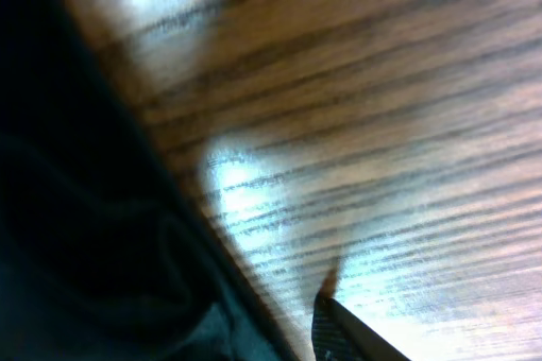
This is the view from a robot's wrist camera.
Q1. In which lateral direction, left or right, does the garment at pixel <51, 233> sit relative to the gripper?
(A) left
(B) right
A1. (A) left

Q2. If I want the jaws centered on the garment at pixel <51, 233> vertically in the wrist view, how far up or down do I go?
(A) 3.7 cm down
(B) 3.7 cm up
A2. (B) 3.7 cm up

